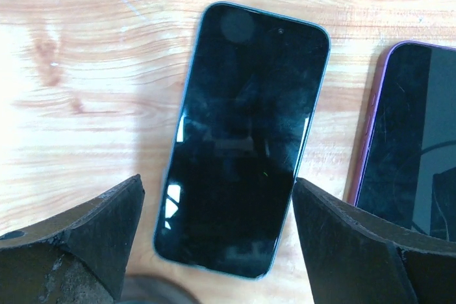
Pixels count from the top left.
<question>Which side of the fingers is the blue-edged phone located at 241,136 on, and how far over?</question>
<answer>Right 0.5 inches</answer>
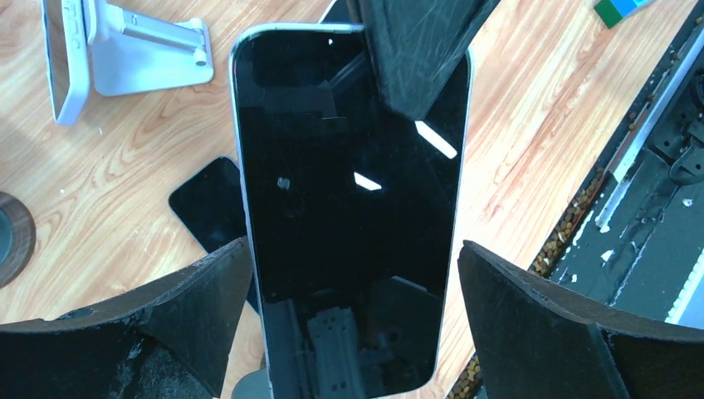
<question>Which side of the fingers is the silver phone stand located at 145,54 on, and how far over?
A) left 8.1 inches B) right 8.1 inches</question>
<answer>A</answer>
